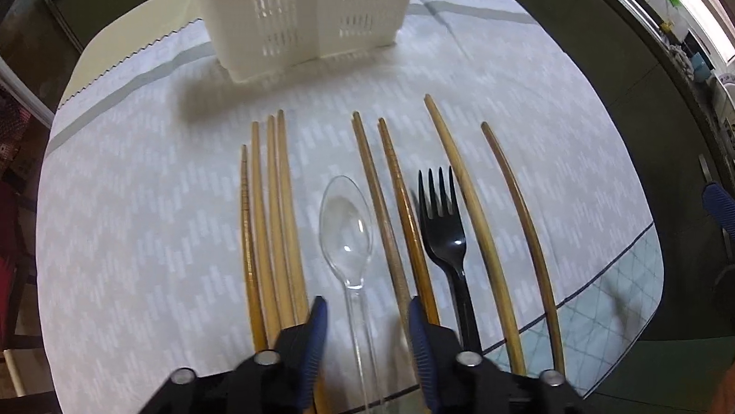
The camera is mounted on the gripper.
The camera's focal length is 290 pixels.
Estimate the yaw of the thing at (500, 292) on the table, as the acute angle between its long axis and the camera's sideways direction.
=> 73°
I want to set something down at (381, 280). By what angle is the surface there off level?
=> 0°
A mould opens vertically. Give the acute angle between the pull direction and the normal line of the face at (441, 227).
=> 1°
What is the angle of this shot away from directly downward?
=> 19°
